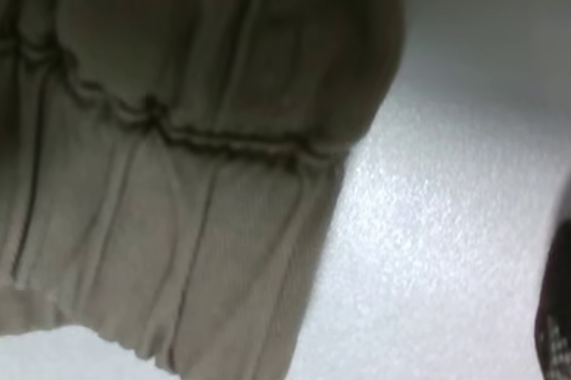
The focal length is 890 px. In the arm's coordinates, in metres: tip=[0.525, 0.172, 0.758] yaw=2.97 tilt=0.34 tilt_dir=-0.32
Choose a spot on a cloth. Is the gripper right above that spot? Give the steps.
Cloth: pixel (38, 30)
Going straight down, the gripper lands at: (180, 297)
Gap right in the image ≈ -0.021 m
Gap up in the image ≈ 0.036 m
Image right, in the arm's axes = (cos(yaw), sin(yaw)) = (cos(2.97), sin(2.97)) = (-0.985, 0.171)
Image up, in the arm's axes = (-sin(yaw), cos(yaw)) = (-0.171, -0.985)
Move = gap right × image right + gap up × image up = -0.021 × (-0.985, 0.171) + 0.036 × (-0.171, -0.985) = (0.015, -0.039) m
New position = tip + move = (0.525, 0.172) + (0.015, -0.039) = (0.540, 0.133) m
Length of the move = √(0.015² + (-0.039)²) = 0.042 m
Lined up (within 0.02 m)? 0.042 ≥ 0.02, so no
